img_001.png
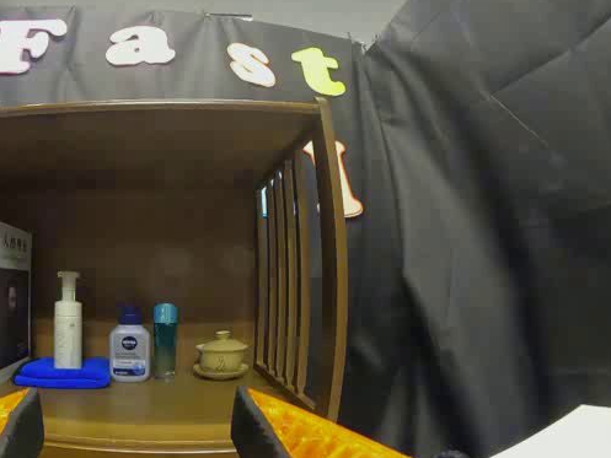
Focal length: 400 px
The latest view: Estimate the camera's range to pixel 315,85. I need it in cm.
157.6 cm
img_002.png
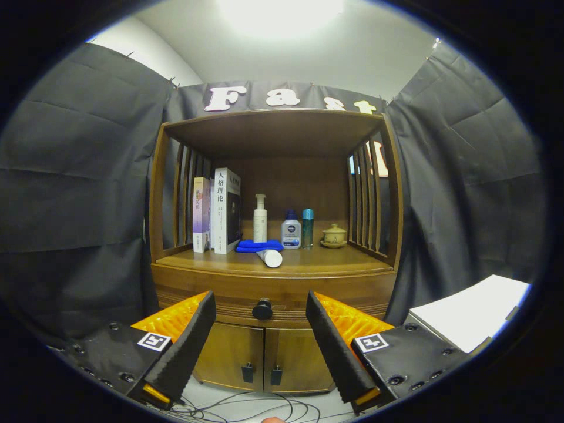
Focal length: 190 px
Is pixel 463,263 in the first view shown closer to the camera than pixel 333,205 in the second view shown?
no
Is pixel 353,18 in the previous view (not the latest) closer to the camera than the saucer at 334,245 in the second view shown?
no
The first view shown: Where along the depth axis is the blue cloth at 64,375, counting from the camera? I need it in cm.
44.3 cm
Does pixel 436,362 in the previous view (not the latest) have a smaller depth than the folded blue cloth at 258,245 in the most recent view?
no
